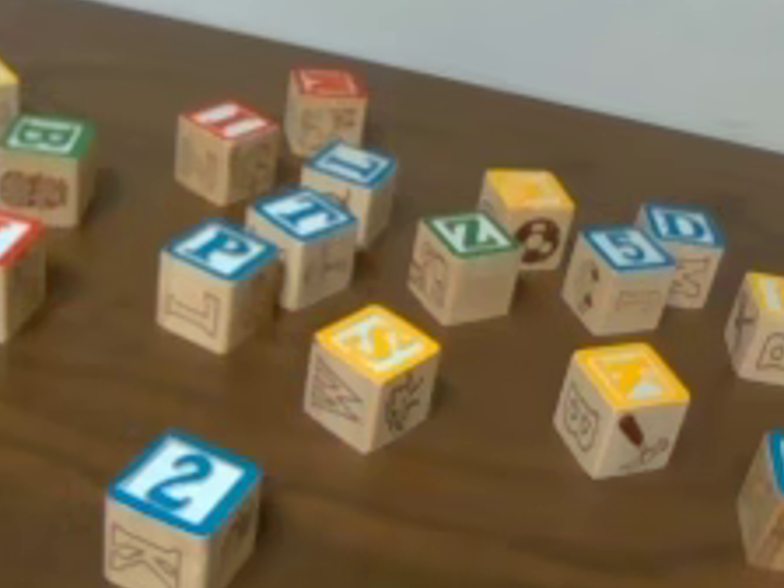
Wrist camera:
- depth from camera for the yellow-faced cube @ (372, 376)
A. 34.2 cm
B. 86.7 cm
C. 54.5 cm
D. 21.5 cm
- A
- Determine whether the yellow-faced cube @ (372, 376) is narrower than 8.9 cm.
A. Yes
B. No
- A
